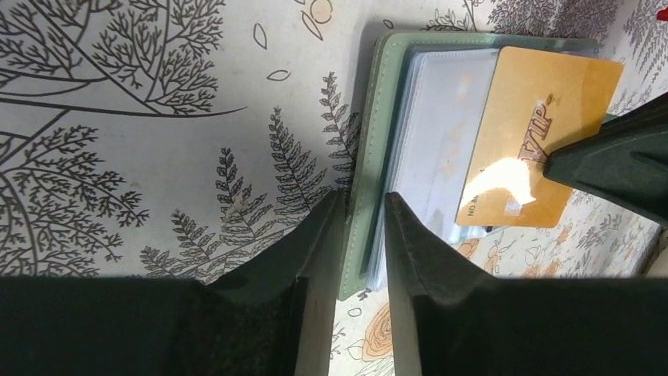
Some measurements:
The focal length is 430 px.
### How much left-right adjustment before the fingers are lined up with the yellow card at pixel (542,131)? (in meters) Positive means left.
-0.077

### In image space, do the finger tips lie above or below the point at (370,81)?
below

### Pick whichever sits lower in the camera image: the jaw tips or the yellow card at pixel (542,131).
the jaw tips

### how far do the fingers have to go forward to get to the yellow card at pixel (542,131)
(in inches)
1.7

